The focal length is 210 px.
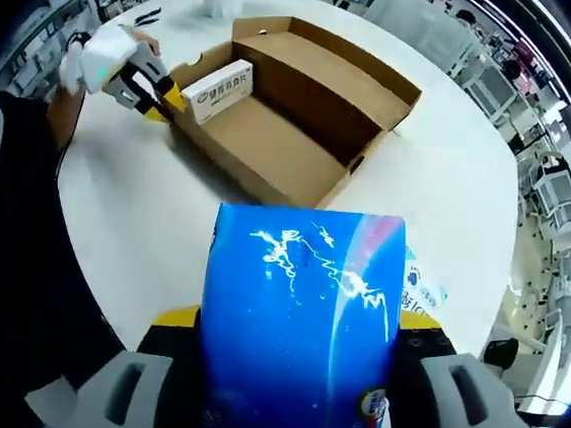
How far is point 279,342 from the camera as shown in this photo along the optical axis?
6.9cm

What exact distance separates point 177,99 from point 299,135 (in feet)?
0.628

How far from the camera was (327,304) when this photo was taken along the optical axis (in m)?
0.074

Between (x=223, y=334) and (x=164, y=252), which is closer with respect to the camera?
(x=223, y=334)

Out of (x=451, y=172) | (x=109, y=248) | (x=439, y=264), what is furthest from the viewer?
(x=451, y=172)

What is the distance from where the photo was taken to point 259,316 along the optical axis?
0.239 ft

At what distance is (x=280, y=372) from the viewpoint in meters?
0.064

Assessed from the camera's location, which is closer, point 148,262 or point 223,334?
point 223,334

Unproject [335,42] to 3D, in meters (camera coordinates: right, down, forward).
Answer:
(0.092, -0.324, 0.298)

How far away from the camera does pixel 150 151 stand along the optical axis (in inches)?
11.04

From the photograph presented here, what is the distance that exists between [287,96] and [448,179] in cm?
34.9

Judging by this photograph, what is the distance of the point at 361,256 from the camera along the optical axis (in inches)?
3.11

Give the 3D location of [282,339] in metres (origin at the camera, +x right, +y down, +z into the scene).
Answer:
(-0.001, 0.046, 0.070)

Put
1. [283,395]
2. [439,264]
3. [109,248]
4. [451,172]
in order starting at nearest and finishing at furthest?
[283,395]
[109,248]
[439,264]
[451,172]

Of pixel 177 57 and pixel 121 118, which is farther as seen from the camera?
pixel 177 57

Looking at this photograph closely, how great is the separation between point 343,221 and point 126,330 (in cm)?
30.6

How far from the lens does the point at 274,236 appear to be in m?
0.083

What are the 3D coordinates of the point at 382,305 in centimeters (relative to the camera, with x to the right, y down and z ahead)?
(3.9, 3.7, 7.4)

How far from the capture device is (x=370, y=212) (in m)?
0.290

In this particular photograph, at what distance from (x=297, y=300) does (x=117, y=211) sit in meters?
0.308

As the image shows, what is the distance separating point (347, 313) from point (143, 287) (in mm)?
262

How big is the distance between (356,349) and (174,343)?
0.073m

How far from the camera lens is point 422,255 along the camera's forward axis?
280 millimetres
